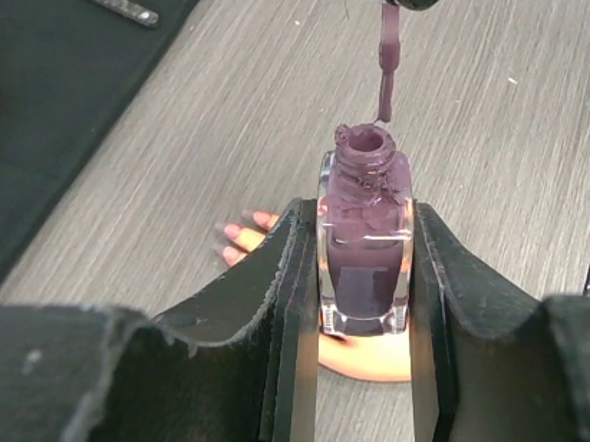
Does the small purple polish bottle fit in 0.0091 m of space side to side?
No
